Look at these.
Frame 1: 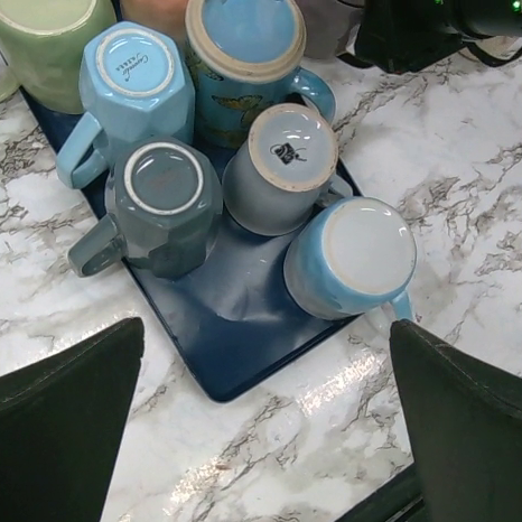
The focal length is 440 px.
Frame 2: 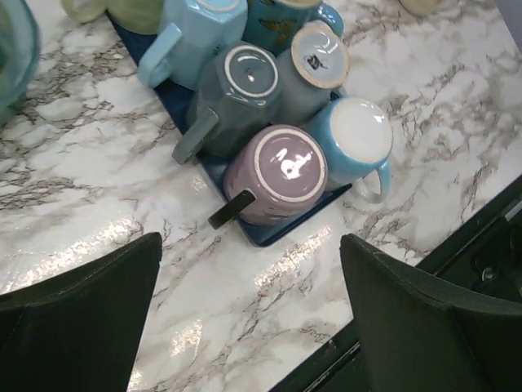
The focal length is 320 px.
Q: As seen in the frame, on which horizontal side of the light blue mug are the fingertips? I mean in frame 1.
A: right
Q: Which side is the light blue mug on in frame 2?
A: right
